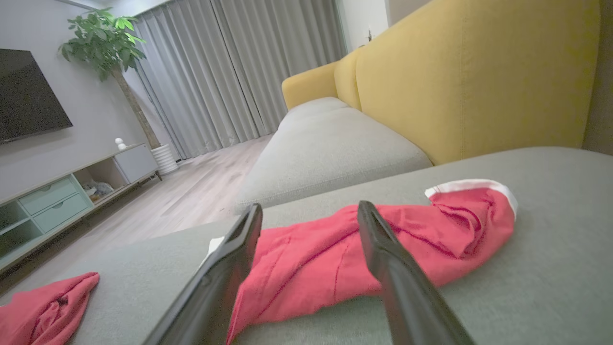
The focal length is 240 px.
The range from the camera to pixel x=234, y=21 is 3.07 metres.
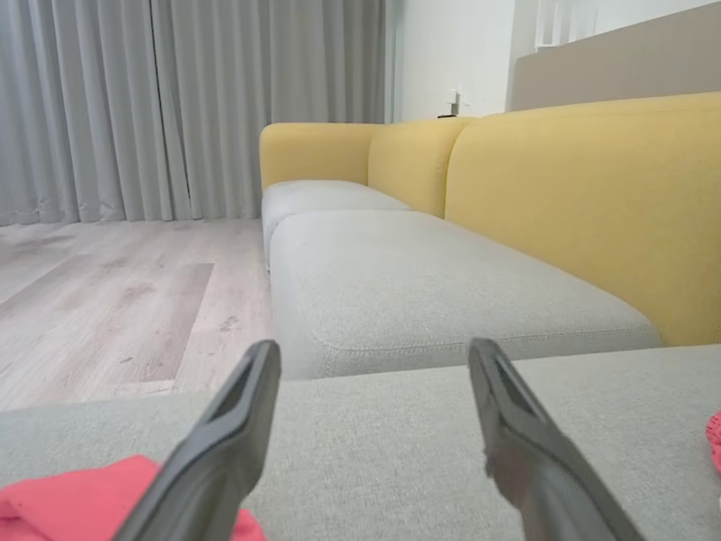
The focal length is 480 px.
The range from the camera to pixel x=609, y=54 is 1.34 metres.
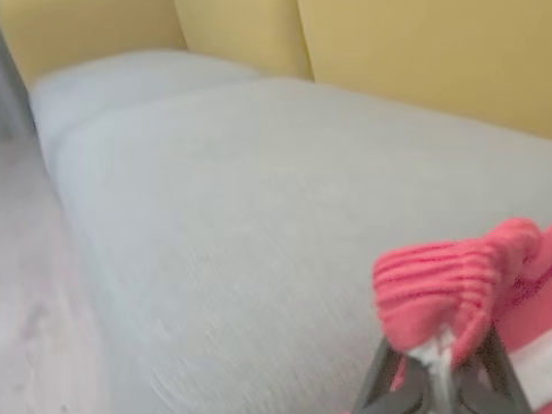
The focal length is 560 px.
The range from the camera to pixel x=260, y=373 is 0.39 metres.
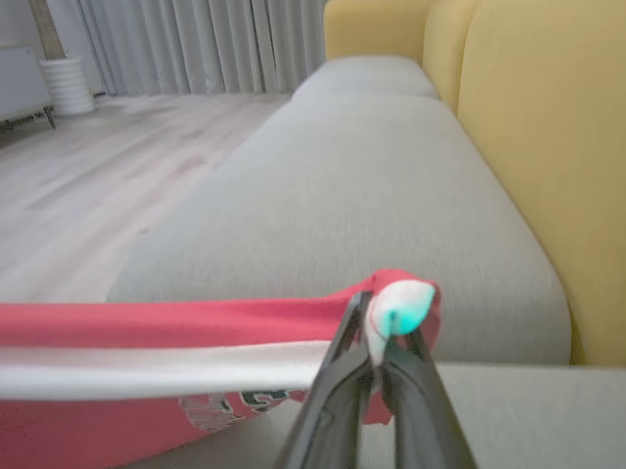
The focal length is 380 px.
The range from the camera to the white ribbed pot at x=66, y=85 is 2.85 metres.
